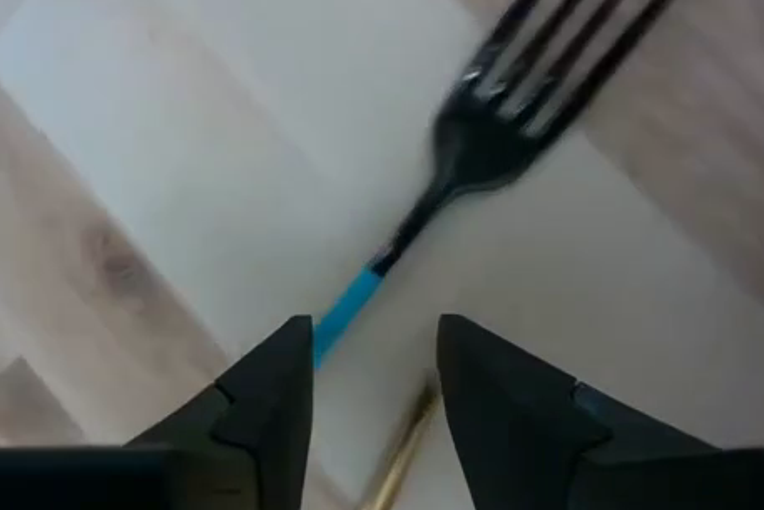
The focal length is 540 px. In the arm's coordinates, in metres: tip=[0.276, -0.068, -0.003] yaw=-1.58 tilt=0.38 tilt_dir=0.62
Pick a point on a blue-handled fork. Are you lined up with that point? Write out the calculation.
Blue-handled fork: at (505, 124)
Where the gripper would land: (382, 331)
Gap right in the image ≈ 0.025 m
Gap up in the image ≈ 0.043 m
Image right, in the arm's axes = (cos(yaw), sin(yaw)) = (cos(-1.58), sin(-1.58)) = (-0.009, -1.000)
Image up, in the arm's axes = (-sin(yaw), cos(yaw)) = (1.000, -0.009)
Move = gap right · image right + gap up · image up = 0.025 · (-0.009, -1.000) + 0.043 · (1.000, -0.009) = (0.043, -0.025) m
Goal = tip + move = (0.276, -0.068) + (0.043, -0.025) = (0.319, -0.093) m
Length of the move = √(0.043² + (-0.025)²) = 0.050 m
Lined up (within 0.02 m)? 0.050 ≥ 0.02, so no
